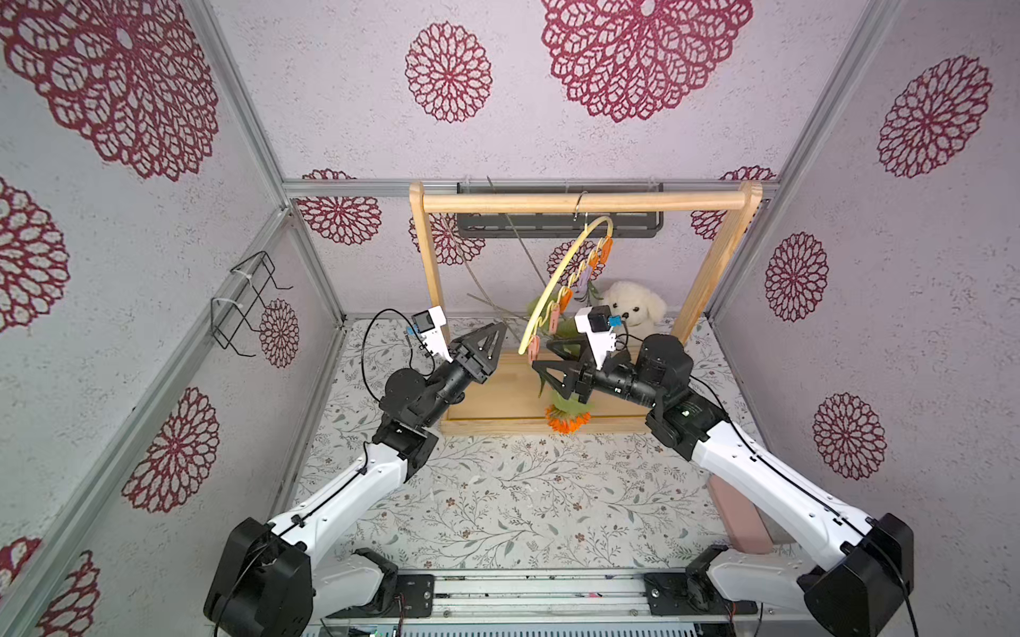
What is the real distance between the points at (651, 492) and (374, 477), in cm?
63.3
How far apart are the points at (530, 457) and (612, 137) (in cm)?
75.3
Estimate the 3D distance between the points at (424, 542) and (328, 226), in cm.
81.6
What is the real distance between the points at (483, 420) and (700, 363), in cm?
64.7
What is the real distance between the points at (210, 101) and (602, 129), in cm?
77.6
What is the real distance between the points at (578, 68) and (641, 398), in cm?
65.7
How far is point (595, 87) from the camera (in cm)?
80.5
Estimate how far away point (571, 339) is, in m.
0.659
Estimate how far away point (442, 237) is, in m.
1.076
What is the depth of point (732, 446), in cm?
50.5
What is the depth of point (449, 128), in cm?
85.6
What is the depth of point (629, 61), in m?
0.768
